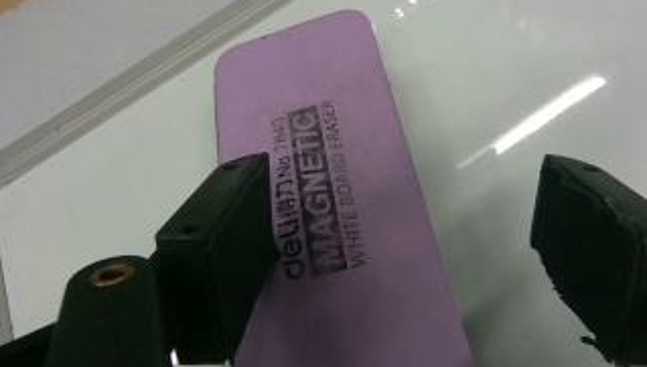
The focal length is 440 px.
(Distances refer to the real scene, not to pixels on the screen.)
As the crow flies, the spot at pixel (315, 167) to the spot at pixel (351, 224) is 0.8 inches.
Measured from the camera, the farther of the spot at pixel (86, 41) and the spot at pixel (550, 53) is the spot at pixel (86, 41).
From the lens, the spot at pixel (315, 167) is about 4.4 inches away.
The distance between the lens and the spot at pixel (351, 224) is 3.9 inches.
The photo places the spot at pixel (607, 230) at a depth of 2.6 inches.
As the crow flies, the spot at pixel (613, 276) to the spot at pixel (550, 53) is 3.8 inches.
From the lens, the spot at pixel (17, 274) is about 6.4 inches away.
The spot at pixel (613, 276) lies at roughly 2.6 inches from the camera.
